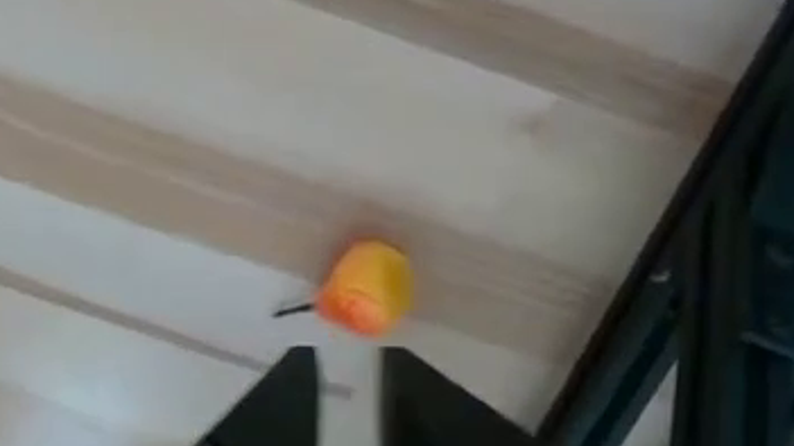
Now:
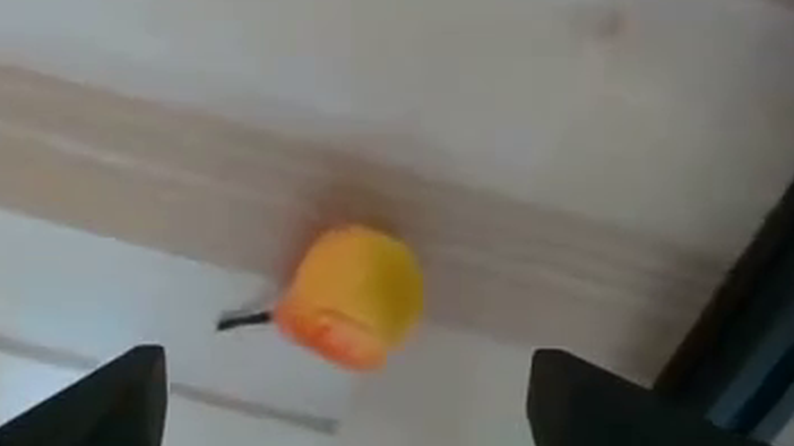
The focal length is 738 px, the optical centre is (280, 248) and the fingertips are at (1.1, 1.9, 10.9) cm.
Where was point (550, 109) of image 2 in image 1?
[496, 177]
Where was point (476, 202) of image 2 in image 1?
[450, 233]
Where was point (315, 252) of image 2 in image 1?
[345, 259]
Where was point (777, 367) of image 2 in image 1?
[638, 359]
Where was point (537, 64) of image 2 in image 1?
[487, 149]
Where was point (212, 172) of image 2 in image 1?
[280, 206]
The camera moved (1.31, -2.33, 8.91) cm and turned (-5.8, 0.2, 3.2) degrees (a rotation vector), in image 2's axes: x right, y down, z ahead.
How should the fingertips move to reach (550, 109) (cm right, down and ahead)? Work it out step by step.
In image 1: (496, 177)
Lens distortion: small
Without the rotation = (496, 177) rotated by (5.8, -0.2, -3.2) degrees = (490, 89)
Parallax in x = 490 - 550 = -60 px
Pixels from centre = 490 - 280 = 210 px
Depth = (focal length × move right - pixels from centre × move ahead) / parallax = (738 × 1.31 - 210 × 8.91) / (-60) = (966.78 - 1871.1) / (-60) = -904.32 / (-60) = 15.1 cm
Right of the camera = (x - centre x) × depth / focal length = (550 - 280) × 15.1 / 738 = 5.5 cm
Down from the camera = (y - centre y) × depth / focal length = (109 - 248) × 15.1 / 738 = -2.8 cm
From the fingertips = (right, down, depth) - fingertips = (5.5, -2.8, 15.1) - (1.1, 1.9, 10.9) = (4.4, -4.7, 4.2) cm
Would the fingertips close on that exact spot? no
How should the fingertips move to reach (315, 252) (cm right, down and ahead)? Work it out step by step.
In image 1: (345, 259)
Lens distortion: small
Without the rotation = (345, 259) rotated by (5.8, -0.2, -3.2) degrees = (341, 181)
Parallax in y = 181 - 252 = -71 px
Pixels from centre = 181 - 248 = -67 px
Depth = (focal length × move down - pixels from centre × move ahead) / parallax = (738 × (-2.33) - (-67) × 8.91) / (-71) = (-1719.54 - (-596.97)) / (-71) = -1122.57 / (-71) = 15.8 cm
Right of the camera = (x - centre x) × depth / focal length = (315 - 280) × 15.8 / 738 = 0.7 cm
Down from the camera = (y - centre y) × depth / focal length = (252 - 248) × 15.8 / 738 = 0.1 cm
From the fingertips = (right, down, depth) - fingertips = (0.7, 0.1, 15.8) - (1.1, 1.9, 10.9) = (-0.4, -1.8, 4.9) cm
Would the fingertips close on that exact spot? no
